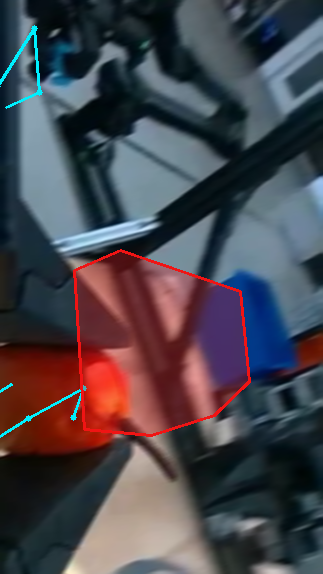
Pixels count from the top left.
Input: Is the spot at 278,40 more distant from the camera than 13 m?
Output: No.
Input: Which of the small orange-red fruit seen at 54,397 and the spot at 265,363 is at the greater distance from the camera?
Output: The spot at 265,363.
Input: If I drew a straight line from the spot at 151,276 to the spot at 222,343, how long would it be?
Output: 1.59 m.
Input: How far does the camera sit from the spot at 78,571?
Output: 0.42 m.
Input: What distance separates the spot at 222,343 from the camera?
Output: 2.31 m.
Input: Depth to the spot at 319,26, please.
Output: 5.53 m.
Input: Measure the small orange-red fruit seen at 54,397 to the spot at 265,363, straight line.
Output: 2.17 m.
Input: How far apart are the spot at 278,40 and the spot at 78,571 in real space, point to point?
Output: 6.40 m.
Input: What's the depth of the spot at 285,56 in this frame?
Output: 5.73 m.
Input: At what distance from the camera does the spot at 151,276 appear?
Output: 0.79 m.
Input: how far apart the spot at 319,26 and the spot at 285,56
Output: 0.47 m.
